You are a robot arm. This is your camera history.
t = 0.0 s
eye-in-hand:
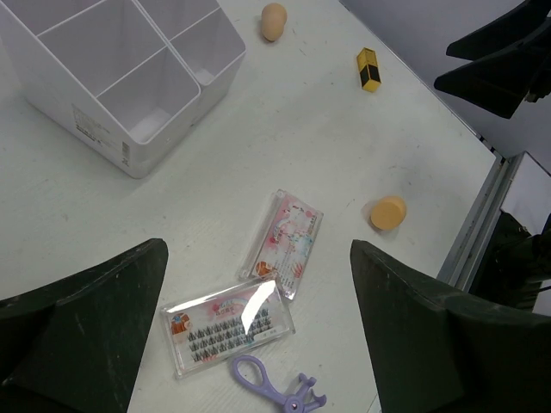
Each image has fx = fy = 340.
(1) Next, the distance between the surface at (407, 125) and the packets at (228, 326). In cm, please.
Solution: 44.2 cm
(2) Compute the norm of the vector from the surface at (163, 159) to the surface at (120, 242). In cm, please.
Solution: 10.4 cm
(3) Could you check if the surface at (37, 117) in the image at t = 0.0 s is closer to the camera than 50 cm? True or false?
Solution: true
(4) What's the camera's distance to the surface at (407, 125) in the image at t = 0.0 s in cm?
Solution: 56.4 cm
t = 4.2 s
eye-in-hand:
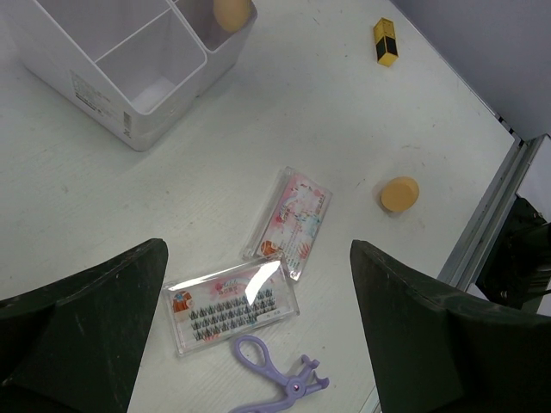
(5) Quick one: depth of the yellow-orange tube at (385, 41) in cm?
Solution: 51.6 cm
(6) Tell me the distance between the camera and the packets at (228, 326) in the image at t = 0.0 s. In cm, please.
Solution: 32.3 cm
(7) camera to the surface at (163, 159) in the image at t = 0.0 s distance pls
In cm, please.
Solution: 37.4 cm
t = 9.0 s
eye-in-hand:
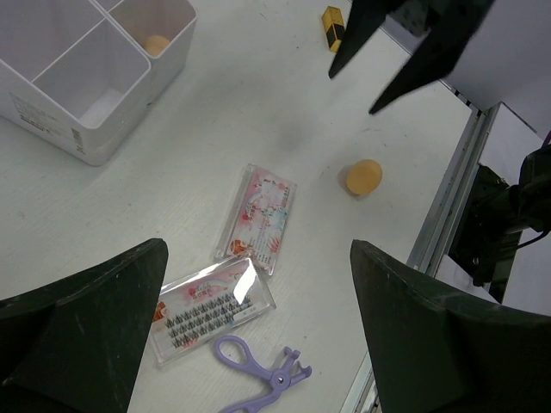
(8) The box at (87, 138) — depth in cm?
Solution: 28.4 cm
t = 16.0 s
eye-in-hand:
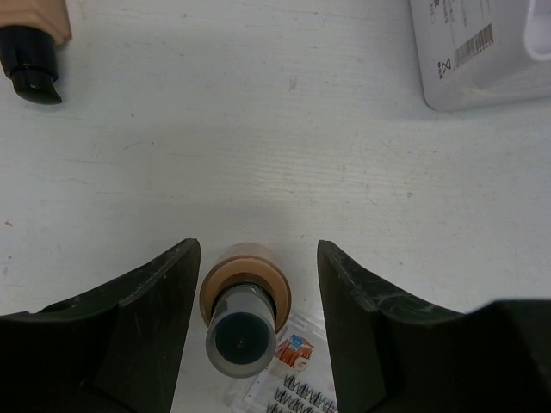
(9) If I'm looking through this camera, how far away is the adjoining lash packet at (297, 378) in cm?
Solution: 18.0 cm
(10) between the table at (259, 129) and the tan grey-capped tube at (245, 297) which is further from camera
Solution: the table
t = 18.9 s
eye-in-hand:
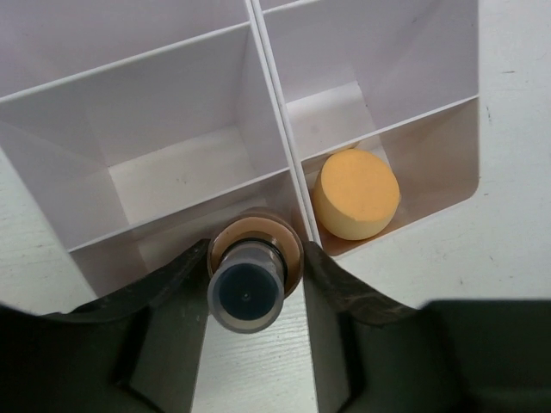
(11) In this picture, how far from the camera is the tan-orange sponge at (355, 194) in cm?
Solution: 15.3 cm
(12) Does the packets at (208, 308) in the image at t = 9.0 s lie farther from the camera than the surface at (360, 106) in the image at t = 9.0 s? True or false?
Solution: false
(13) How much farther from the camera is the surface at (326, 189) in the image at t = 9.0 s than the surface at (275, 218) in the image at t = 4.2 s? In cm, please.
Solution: 7.2 cm
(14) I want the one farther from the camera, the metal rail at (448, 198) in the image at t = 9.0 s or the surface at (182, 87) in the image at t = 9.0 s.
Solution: the metal rail at (448, 198) in the image at t = 9.0 s
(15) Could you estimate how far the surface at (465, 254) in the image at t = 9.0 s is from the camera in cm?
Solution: 47.0 cm
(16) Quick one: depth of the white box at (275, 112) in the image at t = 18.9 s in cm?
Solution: 13.0 cm
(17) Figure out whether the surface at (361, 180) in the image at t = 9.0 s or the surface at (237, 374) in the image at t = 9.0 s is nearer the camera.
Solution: the surface at (237, 374) in the image at t = 9.0 s
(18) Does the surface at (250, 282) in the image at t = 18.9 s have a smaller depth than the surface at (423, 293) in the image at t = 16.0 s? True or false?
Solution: true
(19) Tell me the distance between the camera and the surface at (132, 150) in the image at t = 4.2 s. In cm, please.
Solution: 33.7 cm
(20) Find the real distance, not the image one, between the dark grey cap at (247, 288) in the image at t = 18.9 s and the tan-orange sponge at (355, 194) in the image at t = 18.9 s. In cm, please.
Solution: 7.3 cm
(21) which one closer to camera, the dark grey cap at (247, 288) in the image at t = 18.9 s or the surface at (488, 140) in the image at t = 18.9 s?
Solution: the dark grey cap at (247, 288) in the image at t = 18.9 s
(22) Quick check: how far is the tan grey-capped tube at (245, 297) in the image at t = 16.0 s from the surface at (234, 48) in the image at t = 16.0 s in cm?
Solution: 14.2 cm
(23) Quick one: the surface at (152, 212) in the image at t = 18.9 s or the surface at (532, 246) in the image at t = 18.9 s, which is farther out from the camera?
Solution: the surface at (532, 246) in the image at t = 18.9 s
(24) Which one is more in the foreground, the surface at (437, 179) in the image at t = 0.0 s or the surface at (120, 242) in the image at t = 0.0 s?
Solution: the surface at (120, 242) in the image at t = 0.0 s
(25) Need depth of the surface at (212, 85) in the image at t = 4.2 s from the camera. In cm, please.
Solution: 39.8 cm
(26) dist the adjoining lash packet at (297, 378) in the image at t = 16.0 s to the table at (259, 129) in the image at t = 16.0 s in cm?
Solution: 13.6 cm
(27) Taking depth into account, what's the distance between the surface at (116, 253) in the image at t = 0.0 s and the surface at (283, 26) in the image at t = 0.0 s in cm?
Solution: 40.3 cm
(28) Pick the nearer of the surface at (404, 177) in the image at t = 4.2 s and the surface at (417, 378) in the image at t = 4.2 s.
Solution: the surface at (417, 378) in the image at t = 4.2 s
